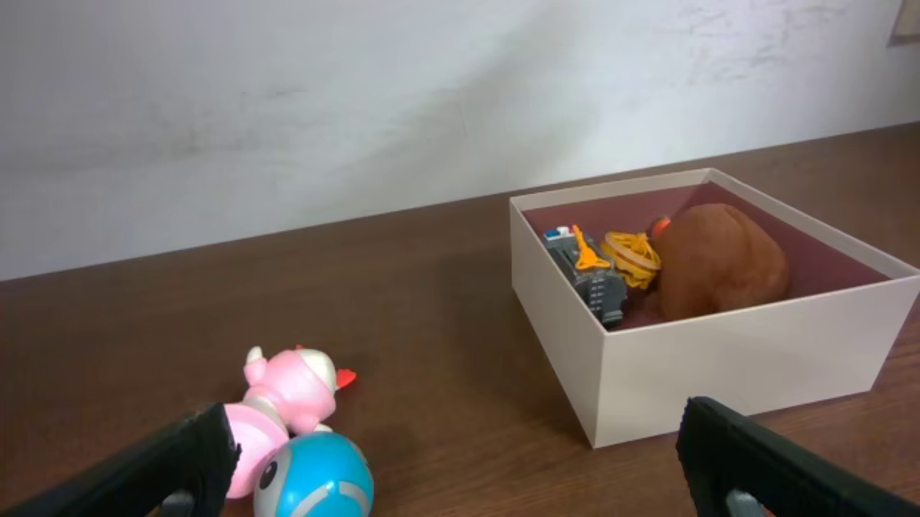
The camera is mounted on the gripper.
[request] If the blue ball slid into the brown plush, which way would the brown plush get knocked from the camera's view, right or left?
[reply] right
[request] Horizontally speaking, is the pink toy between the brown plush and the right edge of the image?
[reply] no
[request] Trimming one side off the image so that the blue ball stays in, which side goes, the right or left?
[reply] right
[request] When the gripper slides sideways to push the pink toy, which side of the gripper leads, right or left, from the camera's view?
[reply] left
